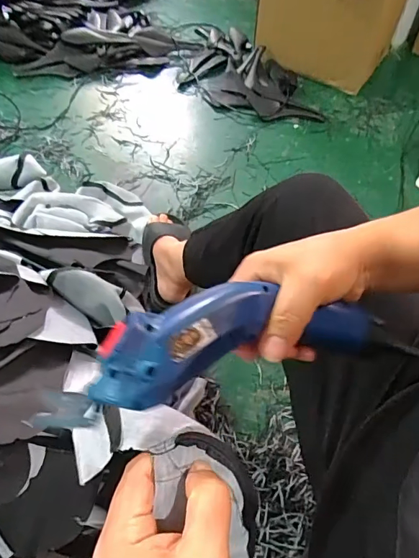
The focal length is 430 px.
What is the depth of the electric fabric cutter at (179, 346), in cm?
27.6
